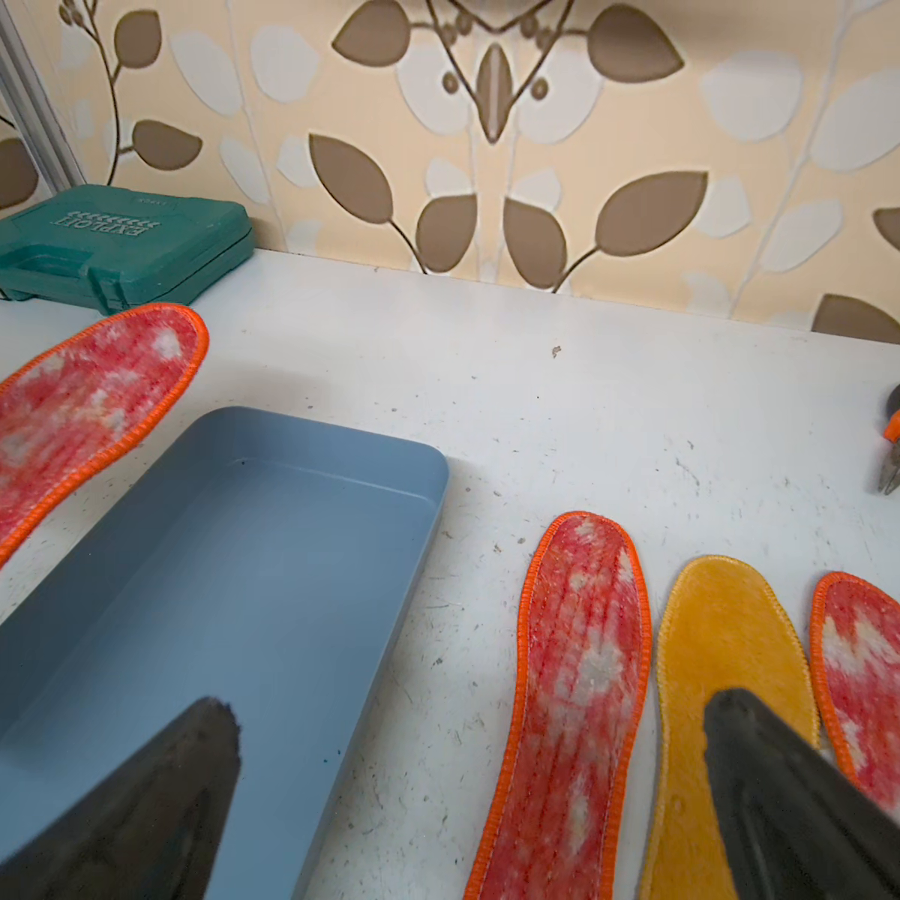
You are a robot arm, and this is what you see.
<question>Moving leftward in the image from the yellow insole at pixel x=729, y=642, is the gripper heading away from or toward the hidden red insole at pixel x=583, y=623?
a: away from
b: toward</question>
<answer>b</answer>
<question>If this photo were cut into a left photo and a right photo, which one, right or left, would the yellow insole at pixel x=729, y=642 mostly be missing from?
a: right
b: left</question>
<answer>b</answer>
